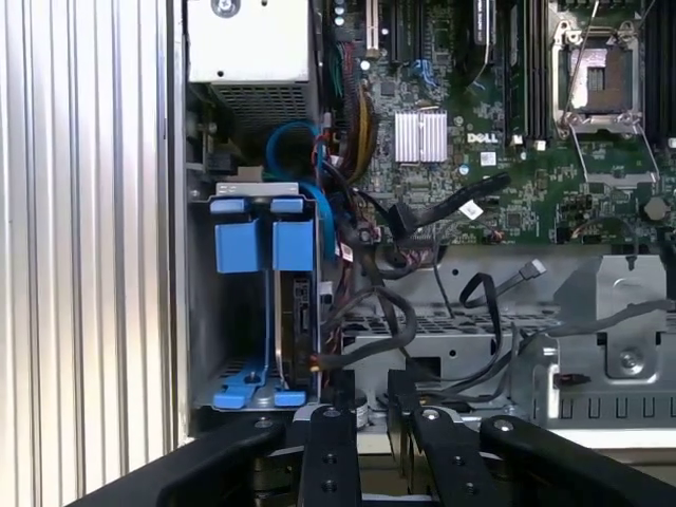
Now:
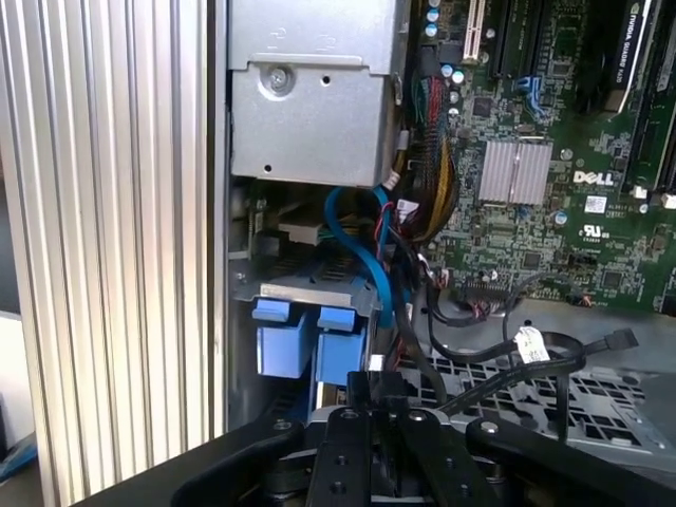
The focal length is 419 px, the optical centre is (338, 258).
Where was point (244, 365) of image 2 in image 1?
[201, 285]
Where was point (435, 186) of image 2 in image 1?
[358, 125]
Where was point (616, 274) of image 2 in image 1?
[515, 214]
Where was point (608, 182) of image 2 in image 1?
[494, 140]
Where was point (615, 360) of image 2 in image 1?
[531, 294]
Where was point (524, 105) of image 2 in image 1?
[419, 85]
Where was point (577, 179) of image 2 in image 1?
[470, 139]
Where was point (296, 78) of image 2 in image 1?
[240, 3]
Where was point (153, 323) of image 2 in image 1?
[91, 331]
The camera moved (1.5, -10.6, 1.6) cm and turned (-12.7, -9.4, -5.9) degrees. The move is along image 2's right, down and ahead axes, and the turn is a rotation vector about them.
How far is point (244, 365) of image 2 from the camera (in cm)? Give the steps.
In image 1: (201, 285)
Lens distortion: small
Without the rotation = (201, 285) rotated by (12.7, 9.4, 5.9) degrees = (275, 182)
Disparity in y = 182 - 365 = -183 px
Pixels from centre = 182 - 258 = -76 px
Depth = (focal length * move down - pixels from centre * move ahead) / disparity = (419 * (-10.6) - (-76) * 1.6) / (-183) = (-4441.4 - (-121.6)) / (-183) = -4319.8 / (-183) = 23.6 cm
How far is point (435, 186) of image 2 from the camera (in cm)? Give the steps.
In image 1: (358, 125)
Lens distortion: small
Without the rotation = (358, 125) rotated by (12.7, 9.4, 5.9) degrees = (455, 15)
Disparity in y = 15 - 186 = -171 px
Pixels from centre = 15 - 258 = -243 px
Depth = (focal length * move down - pixels from centre * move ahead) / disparity = (419 * (-10.6) - (-243) * 1.6) / (-171) = (-4441.4 - (-388.8)) / (-171) = -4052.6 / (-171) = 23.7 cm
